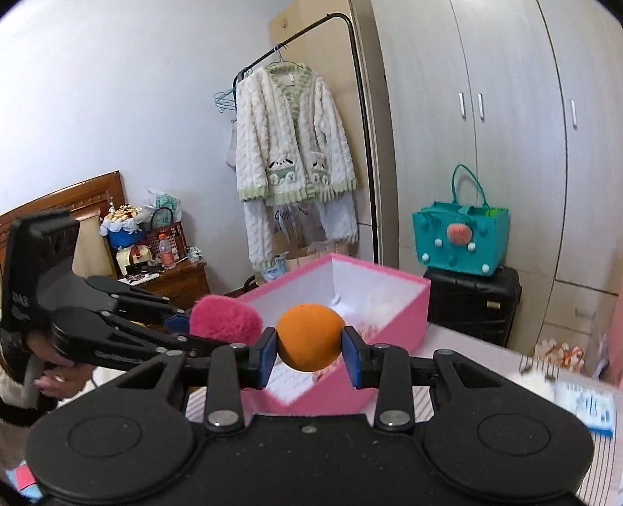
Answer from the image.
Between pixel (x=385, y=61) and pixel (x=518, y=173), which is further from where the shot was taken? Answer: pixel (x=385, y=61)
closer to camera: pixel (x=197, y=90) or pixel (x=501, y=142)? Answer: pixel (x=501, y=142)
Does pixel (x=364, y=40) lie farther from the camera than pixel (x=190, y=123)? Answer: no
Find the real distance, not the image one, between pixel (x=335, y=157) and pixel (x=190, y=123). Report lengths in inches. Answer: 35.3 inches
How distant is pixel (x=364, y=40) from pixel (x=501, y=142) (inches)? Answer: 31.7 inches
